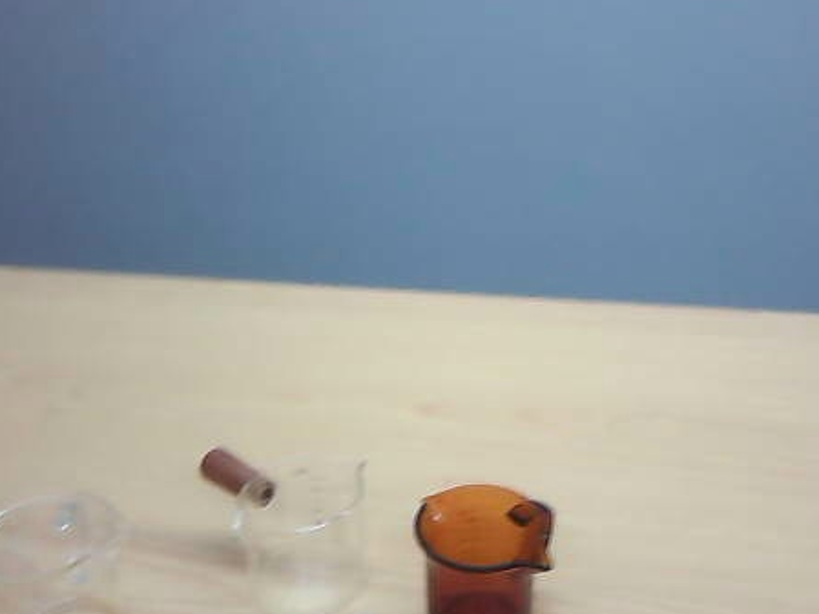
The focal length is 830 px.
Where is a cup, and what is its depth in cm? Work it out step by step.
Position in the image: (300, 527)
Opposite edges: (241, 540), (364, 538)
Span in pixels = √((364 - 241)² + (540 - 538)²) = 123 px
Real span ≈ 6.4 cm
Distance = focal length × real span / span in pixels = 830 × 6.4 / 123 = 43.2 cm
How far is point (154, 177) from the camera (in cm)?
172.2
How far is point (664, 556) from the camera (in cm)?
44.7
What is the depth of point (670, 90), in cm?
158.0
